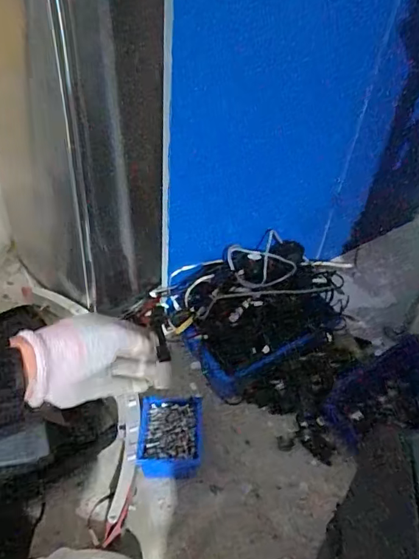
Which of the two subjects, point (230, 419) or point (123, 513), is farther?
point (230, 419)

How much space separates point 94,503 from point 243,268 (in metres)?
0.471

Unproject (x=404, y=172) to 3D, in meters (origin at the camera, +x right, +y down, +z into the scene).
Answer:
(0.443, -0.242, 1.036)

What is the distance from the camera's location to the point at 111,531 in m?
0.709

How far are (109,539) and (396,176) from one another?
89.0cm

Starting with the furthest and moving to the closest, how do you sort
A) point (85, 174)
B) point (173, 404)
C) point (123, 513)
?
point (85, 174) → point (173, 404) → point (123, 513)

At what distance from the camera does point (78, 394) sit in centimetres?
42.0

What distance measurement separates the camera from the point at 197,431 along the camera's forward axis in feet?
2.715

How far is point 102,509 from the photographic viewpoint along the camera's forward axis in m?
0.770

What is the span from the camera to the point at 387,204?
43.33 inches

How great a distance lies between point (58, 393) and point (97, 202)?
29.66 inches

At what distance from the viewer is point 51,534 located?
74.0 centimetres

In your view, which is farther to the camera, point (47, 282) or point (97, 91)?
point (47, 282)

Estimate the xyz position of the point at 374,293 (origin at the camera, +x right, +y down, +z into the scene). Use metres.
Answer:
(0.386, 0.032, 1.091)

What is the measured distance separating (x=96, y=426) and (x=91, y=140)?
1.891 ft

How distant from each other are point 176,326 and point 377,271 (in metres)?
0.522

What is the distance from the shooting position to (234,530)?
2.498 ft

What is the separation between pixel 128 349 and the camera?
41.8cm

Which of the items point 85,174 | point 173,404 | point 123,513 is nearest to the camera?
point 123,513

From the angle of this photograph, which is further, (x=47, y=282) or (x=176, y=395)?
(x=47, y=282)

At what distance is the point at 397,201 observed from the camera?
109.9cm

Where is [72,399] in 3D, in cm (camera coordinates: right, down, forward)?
(-11.7, 10.2, 41.8)

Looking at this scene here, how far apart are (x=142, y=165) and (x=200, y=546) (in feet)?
2.378
